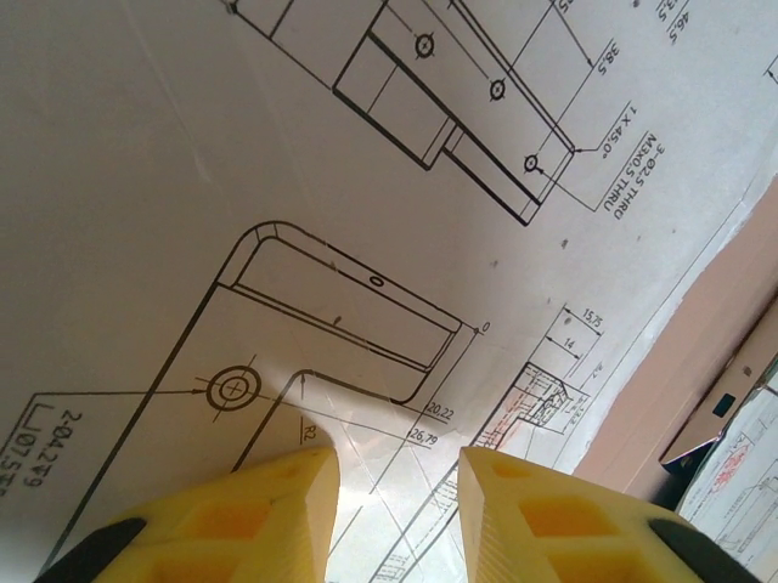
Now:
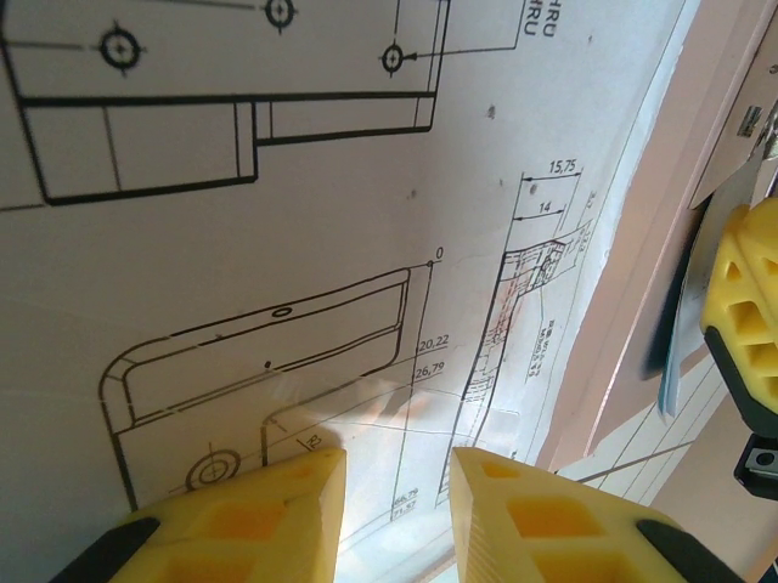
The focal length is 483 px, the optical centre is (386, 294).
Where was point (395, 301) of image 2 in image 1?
moved
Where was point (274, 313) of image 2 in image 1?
moved
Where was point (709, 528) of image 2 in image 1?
out of view
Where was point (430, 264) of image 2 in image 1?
moved
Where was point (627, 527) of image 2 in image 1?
on the gripper
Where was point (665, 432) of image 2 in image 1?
out of view
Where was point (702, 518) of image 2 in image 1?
out of view
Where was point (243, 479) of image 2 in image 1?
on the gripper
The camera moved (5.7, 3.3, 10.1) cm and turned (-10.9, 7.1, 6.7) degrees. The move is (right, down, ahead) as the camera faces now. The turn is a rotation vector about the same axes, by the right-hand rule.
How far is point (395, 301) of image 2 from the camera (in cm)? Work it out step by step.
Same point in image 1: it moved, so can't triangulate
Depth ≈ 8.1 cm
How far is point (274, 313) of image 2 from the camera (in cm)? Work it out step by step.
Same point in image 1: it moved, so can't triangulate
Depth ≈ 6.6 cm
